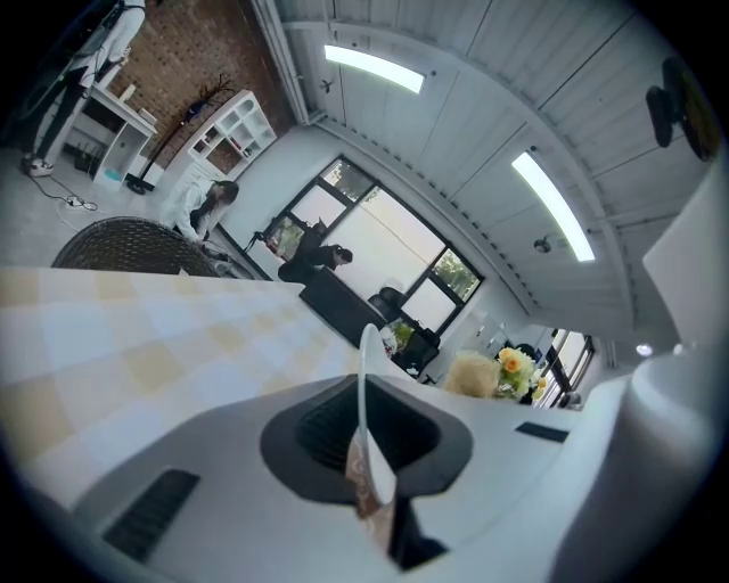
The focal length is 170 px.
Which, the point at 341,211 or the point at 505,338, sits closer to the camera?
the point at 505,338

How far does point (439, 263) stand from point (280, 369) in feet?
9.751

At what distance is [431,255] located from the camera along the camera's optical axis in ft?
9.080

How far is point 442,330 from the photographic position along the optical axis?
269.5cm

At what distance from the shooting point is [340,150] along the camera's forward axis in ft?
8.561

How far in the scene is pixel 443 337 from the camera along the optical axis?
258.4cm

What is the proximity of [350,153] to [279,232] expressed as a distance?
192.8 centimetres

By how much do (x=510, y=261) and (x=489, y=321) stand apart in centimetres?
110.7

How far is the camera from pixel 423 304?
2.742 m

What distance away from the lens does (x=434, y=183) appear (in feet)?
7.693

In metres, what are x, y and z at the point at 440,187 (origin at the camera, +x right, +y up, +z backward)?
(1.212, 1.595, -2.317)

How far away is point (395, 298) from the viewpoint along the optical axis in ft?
5.196

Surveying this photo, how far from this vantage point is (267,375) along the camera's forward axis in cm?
13.5

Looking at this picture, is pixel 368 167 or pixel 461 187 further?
pixel 368 167

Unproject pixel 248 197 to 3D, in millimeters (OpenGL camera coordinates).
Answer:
(-2003, 1633, -2515)

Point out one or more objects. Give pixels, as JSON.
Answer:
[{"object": "plate", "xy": [369, 346]}]

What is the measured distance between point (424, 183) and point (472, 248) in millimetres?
1322

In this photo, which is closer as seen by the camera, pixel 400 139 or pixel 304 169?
pixel 400 139
